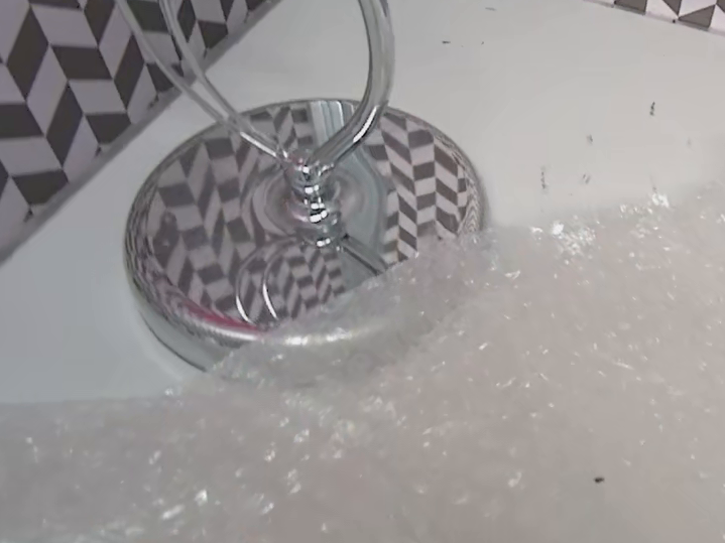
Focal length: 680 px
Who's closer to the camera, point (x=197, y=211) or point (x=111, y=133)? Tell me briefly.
It looks like point (x=197, y=211) is nearer.
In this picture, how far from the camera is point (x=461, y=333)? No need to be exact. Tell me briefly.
It's roughly 0.29 meters from the lens.
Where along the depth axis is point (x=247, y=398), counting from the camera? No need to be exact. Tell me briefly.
I'd estimate 0.28 meters.
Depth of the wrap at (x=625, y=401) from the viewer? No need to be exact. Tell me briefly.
The camera is 0.26 meters from the wrap at (x=625, y=401).
